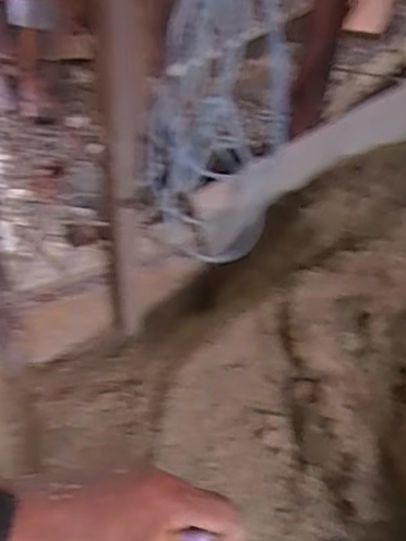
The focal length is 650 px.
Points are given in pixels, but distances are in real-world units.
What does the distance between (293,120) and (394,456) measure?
722 millimetres

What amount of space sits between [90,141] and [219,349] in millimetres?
1144

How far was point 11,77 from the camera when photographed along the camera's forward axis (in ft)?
7.94

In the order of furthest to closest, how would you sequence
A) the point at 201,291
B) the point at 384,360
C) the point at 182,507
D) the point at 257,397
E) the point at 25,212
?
1. the point at 25,212
2. the point at 201,291
3. the point at 257,397
4. the point at 384,360
5. the point at 182,507

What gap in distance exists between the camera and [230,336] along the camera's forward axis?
1286 millimetres

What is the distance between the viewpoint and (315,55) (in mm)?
1272

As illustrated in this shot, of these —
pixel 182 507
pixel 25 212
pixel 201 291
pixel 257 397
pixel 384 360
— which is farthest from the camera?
pixel 25 212

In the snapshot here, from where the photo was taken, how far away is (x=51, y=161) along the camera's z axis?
86.03 inches

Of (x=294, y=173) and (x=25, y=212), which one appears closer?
(x=294, y=173)

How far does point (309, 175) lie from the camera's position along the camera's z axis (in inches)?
59.81

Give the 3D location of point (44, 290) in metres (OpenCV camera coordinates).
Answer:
(-0.342, 0.044, 1.392)

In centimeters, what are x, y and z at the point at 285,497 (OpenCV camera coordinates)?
(15.4, 42.6, 119.7)

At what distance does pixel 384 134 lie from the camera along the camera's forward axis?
1.51 metres

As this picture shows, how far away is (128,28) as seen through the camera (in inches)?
52.76

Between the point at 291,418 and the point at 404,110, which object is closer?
the point at 291,418

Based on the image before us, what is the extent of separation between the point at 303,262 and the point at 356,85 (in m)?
0.89

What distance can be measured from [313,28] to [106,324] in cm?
77.5

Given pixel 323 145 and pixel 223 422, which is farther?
pixel 323 145

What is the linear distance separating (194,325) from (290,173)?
407mm

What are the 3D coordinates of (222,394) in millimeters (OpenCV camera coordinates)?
(38, 247, 1278)

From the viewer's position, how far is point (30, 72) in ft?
7.83

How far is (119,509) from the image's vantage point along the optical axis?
337mm

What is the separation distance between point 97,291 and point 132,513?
1111 mm
